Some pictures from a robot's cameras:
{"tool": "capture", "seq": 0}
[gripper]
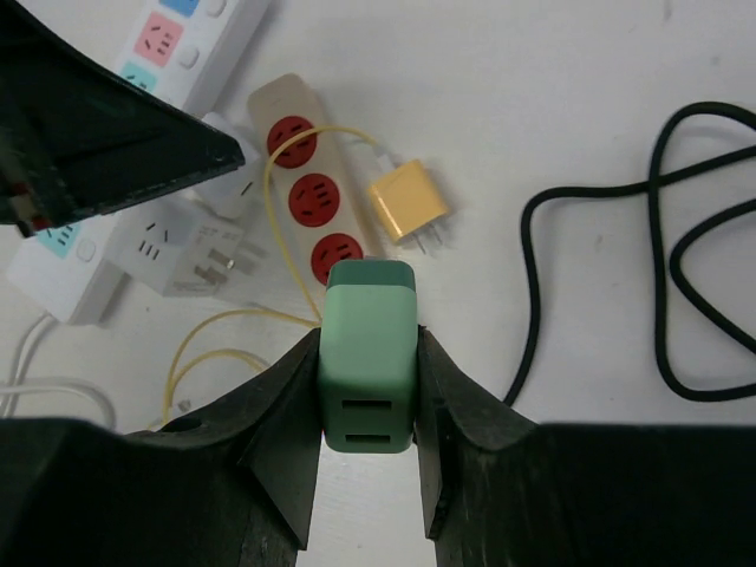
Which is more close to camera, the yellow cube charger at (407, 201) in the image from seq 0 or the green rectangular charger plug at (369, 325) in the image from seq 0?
the green rectangular charger plug

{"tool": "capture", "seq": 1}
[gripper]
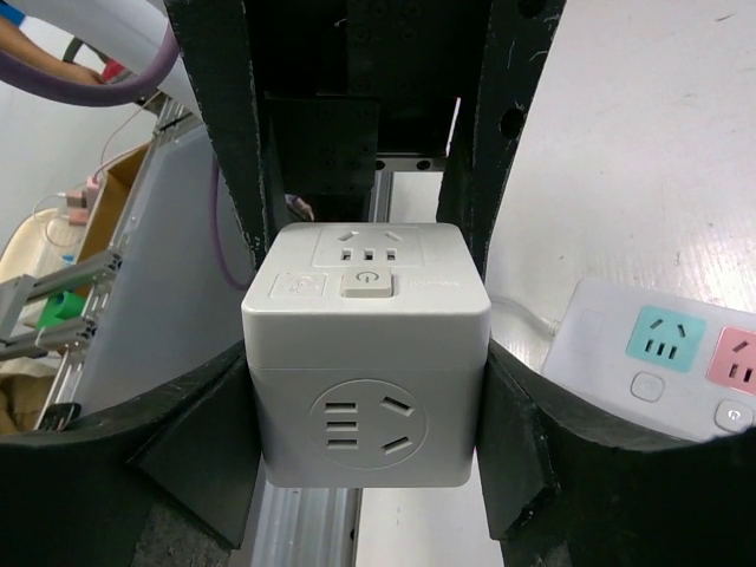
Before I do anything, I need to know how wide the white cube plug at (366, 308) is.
5.7 centimetres

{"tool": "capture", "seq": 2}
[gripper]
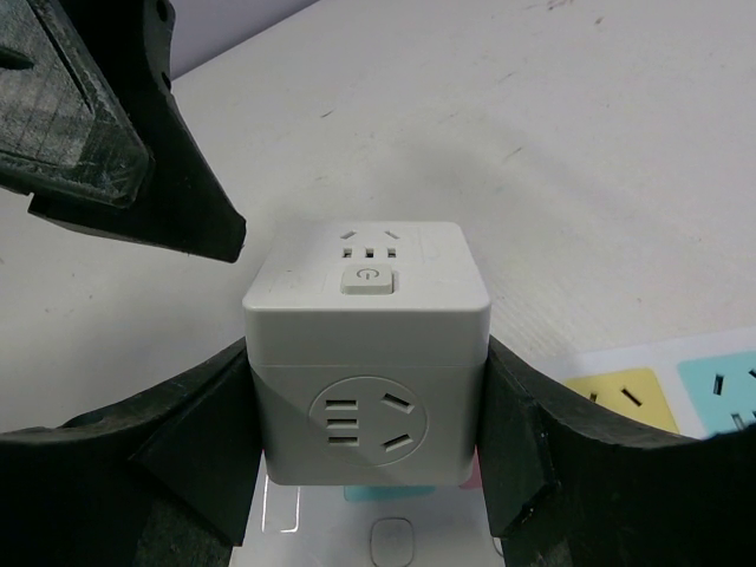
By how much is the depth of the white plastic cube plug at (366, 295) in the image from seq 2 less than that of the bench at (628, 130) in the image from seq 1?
27.0 centimetres

